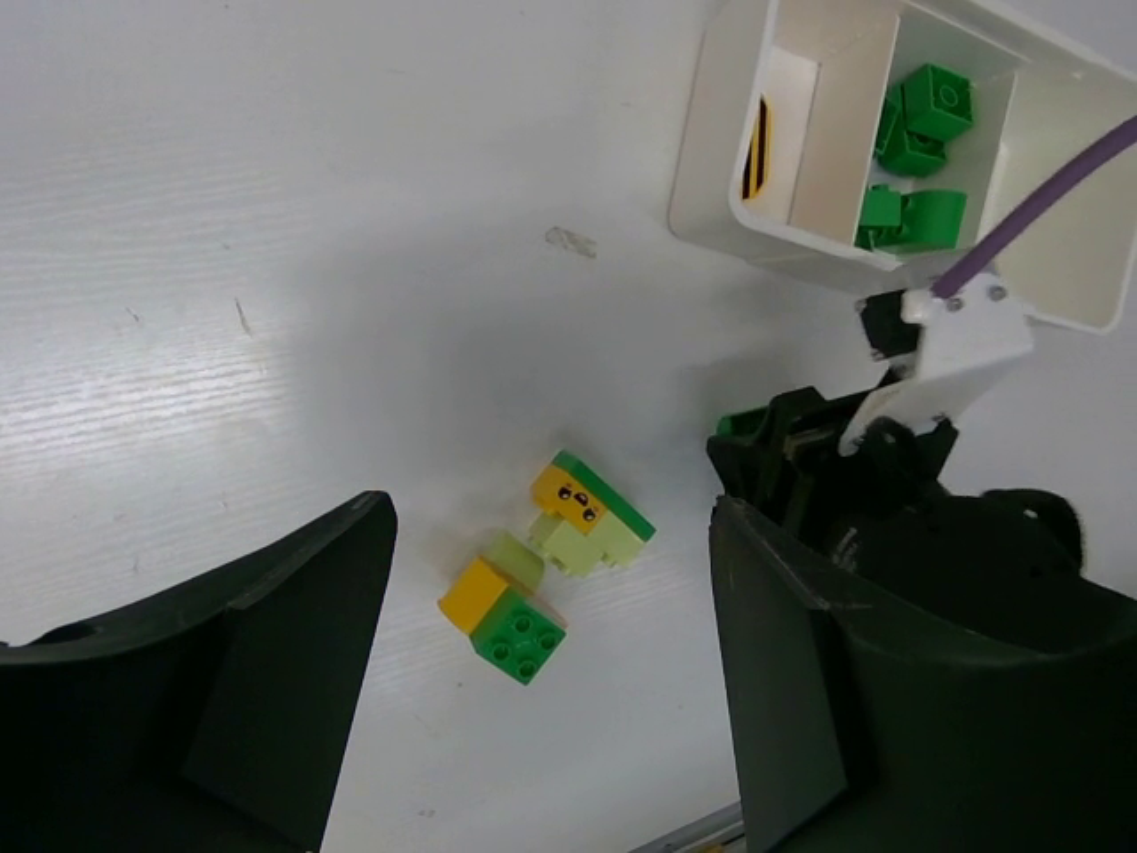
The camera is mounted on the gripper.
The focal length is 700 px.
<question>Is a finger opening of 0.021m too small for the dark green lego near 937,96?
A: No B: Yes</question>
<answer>B</answer>
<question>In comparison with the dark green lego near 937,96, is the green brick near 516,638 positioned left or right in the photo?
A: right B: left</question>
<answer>B</answer>
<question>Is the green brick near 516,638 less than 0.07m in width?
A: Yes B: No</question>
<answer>A</answer>
